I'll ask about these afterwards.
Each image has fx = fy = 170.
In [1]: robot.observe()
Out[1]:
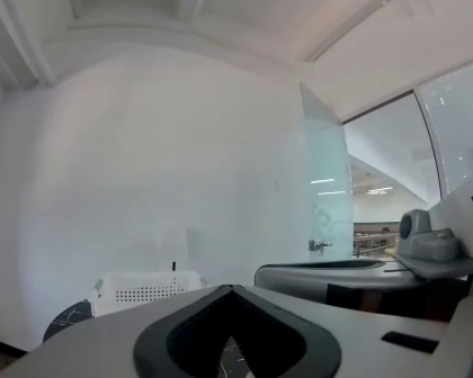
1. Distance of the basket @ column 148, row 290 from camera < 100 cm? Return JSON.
{"value": true}
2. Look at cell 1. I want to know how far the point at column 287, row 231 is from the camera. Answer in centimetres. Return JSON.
{"value_cm": 131}
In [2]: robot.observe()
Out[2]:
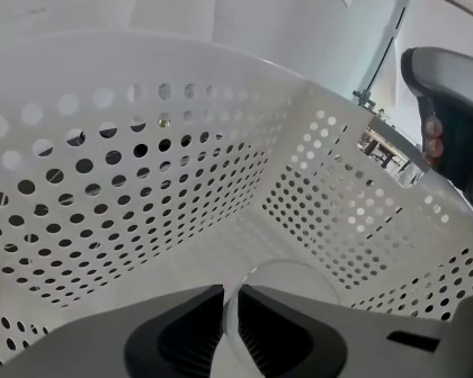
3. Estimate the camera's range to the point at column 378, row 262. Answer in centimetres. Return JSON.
{"value_cm": 17}
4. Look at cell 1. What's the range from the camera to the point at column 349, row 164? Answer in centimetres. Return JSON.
{"value_cm": 172}
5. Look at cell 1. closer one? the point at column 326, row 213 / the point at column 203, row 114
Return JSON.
{"value": "point at column 203, row 114"}
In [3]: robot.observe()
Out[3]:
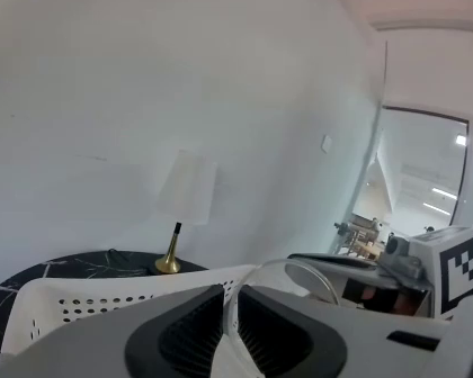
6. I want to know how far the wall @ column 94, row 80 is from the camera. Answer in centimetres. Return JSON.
{"value_cm": 33}
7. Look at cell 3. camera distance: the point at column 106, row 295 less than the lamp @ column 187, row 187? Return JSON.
{"value": true}
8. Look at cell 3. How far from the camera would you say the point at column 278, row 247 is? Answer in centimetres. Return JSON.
{"value_cm": 100}
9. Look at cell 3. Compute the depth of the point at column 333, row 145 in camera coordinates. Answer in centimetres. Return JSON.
{"value_cm": 104}
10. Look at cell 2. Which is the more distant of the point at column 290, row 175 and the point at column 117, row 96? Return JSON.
{"value": "point at column 290, row 175"}
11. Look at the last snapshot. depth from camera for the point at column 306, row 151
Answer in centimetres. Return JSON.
{"value_cm": 89}
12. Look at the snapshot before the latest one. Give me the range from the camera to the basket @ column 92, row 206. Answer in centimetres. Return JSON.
{"value_cm": 9}
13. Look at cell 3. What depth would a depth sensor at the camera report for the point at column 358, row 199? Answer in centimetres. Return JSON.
{"value_cm": 145}
